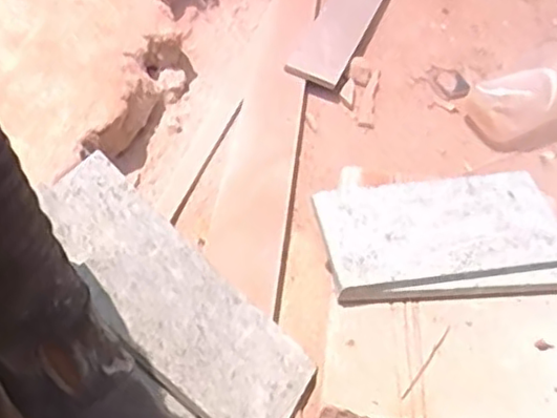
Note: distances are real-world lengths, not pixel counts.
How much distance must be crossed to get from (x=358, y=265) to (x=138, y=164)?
0.276 meters

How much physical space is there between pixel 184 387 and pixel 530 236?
0.302 m

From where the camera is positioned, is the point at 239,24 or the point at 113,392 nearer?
the point at 113,392

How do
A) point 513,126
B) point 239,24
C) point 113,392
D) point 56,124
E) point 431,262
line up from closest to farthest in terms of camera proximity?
1. point 113,392
2. point 431,262
3. point 56,124
4. point 513,126
5. point 239,24

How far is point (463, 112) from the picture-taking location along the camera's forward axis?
0.799 metres

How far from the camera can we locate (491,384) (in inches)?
20.51

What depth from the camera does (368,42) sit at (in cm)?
86.4

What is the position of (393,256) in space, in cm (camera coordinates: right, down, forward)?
(9.2, 3.8, 56.2)

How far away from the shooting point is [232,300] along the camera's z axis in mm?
569

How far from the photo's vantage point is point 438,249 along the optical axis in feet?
1.854

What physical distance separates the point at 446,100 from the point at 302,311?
0.330 metres

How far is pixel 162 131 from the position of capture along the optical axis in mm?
740

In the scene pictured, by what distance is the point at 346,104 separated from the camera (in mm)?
803

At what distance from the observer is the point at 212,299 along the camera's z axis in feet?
1.834

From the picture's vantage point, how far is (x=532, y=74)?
2.535 ft

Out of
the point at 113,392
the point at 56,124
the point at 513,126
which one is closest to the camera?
the point at 113,392

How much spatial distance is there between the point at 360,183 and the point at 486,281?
0.138 metres

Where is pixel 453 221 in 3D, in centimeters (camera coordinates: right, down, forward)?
(14.6, 1.0, 58.9)

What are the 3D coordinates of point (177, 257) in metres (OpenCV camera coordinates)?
(-0.079, 0.038, 0.556)

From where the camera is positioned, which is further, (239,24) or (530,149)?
(239,24)

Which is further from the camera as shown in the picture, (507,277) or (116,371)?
(507,277)

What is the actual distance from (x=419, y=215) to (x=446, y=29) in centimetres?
41.1

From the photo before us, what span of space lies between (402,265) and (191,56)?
409 millimetres
